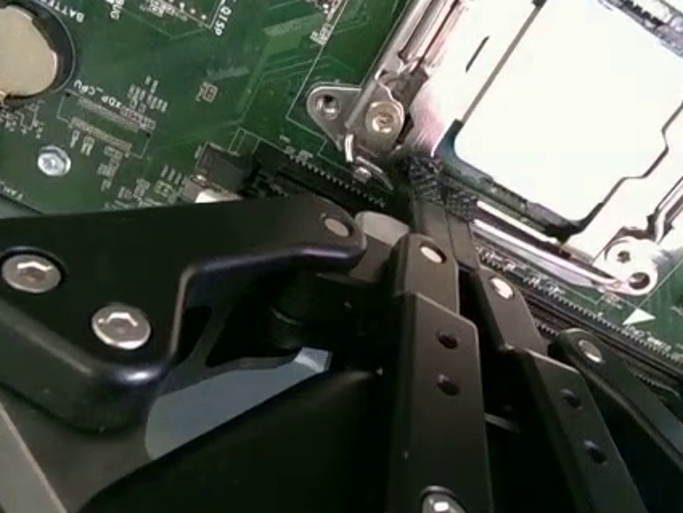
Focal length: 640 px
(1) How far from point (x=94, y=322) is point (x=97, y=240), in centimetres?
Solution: 1.5 cm
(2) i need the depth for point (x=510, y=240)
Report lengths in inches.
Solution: 6.3 in
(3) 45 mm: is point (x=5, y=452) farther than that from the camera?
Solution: yes
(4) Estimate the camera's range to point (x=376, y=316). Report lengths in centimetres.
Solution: 10.6 cm
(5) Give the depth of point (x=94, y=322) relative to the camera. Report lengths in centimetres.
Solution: 7.2 cm
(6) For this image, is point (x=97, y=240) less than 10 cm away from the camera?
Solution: yes
